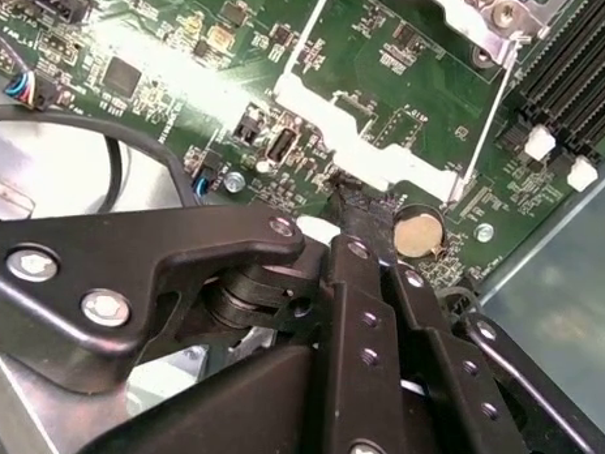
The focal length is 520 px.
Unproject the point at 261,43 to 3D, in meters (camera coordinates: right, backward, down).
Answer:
(-0.014, -0.175, -0.061)

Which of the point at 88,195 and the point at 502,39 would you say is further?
the point at 88,195

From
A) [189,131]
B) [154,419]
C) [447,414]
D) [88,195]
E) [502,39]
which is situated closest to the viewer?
[154,419]

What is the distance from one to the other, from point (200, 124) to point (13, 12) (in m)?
0.069

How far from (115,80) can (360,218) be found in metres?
0.100

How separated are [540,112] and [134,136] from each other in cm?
13.8

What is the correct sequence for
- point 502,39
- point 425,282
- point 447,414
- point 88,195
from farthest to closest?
point 88,195, point 502,39, point 425,282, point 447,414

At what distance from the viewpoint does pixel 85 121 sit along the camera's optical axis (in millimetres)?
182

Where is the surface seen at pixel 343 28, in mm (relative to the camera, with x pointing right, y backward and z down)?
(13, -172, -65)

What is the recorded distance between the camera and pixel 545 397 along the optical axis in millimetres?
103

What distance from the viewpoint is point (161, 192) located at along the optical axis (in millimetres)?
219

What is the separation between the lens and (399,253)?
0.212 m

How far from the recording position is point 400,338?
4.29 inches

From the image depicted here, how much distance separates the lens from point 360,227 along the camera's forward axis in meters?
0.145

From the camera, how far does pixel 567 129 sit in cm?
17.5

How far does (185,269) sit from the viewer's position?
9.2cm

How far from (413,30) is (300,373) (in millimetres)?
130

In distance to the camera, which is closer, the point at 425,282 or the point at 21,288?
the point at 21,288

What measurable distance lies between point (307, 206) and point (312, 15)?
0.228 feet

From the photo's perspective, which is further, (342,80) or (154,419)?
(342,80)

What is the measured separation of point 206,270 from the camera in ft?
0.322

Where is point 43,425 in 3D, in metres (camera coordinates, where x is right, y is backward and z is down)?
(-0.032, -0.063, 0.025)

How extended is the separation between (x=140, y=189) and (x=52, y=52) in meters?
0.061
